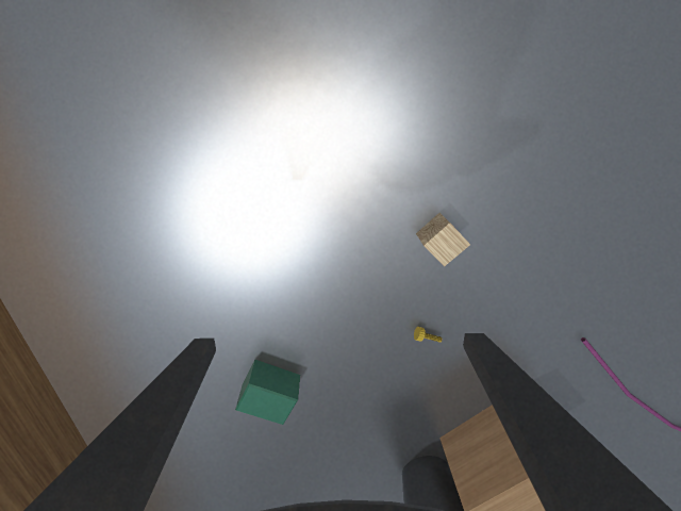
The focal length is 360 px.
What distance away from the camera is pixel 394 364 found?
1.080ft

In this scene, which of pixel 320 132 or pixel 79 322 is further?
pixel 79 322

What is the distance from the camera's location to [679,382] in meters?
0.354

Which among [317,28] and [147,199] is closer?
[317,28]

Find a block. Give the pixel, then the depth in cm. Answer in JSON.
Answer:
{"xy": [442, 240], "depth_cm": 25.3}

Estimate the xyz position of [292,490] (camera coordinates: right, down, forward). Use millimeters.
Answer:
(-54, 263, 398)

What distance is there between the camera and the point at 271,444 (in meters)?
0.366

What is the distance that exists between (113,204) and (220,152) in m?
0.089

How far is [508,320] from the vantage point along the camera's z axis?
0.314 metres

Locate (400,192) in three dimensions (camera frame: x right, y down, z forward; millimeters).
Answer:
(44, -47, 262)

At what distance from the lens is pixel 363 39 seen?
221 millimetres

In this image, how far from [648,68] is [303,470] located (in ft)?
1.496

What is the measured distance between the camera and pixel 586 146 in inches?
9.99

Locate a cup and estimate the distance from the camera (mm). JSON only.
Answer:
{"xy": [430, 484], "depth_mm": 351}

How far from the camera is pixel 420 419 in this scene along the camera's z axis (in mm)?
361

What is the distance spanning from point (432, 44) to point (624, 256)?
0.756 ft

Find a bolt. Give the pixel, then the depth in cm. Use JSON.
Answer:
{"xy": [421, 334], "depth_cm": 30.3}

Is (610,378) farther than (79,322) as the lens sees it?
Yes

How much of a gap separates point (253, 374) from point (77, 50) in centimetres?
25.7

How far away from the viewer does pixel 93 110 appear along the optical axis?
9.08 inches
